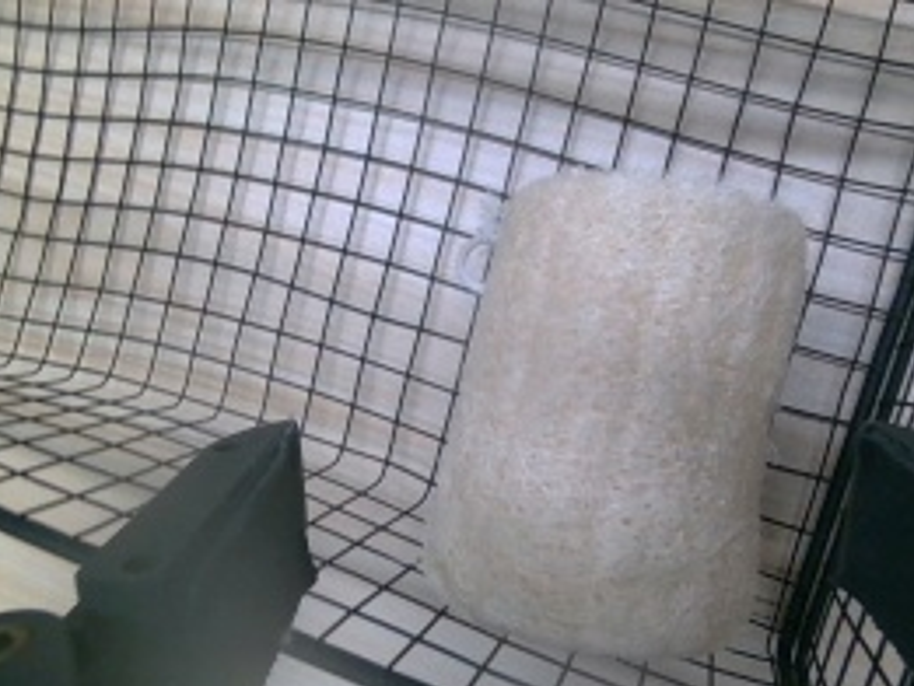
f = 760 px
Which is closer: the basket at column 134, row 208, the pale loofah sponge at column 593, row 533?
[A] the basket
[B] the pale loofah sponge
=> [B] the pale loofah sponge
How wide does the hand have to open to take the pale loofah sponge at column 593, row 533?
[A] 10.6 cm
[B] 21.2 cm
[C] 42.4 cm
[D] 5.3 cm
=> [D] 5.3 cm
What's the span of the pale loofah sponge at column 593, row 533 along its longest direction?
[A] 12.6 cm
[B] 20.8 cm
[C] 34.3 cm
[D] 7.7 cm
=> [D] 7.7 cm
